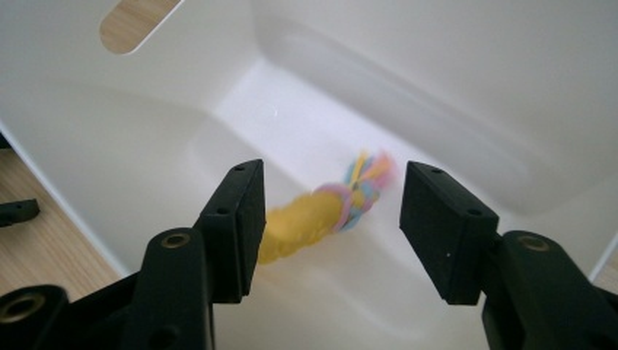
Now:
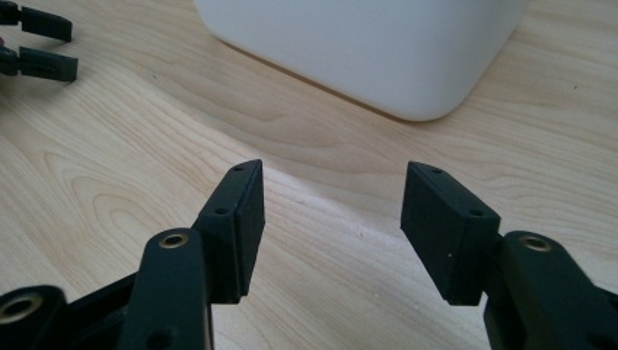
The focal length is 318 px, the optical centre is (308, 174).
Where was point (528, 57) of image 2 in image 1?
hidden
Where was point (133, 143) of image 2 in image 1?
hidden
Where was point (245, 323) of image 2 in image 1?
out of view
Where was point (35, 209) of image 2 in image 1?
out of view
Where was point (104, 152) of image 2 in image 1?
hidden
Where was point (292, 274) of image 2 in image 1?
out of view
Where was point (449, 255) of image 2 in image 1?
on the gripper
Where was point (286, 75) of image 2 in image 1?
hidden
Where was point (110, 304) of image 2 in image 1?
on the gripper
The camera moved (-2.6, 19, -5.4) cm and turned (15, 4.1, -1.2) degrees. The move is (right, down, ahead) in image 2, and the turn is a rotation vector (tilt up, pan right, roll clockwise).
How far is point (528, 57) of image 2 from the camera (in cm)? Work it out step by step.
Same point in image 1: hidden, so can't triangulate
Depth ≈ 23.9 cm
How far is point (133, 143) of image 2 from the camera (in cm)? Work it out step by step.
Same point in image 1: hidden, so can't triangulate
Depth ≈ 24.8 cm
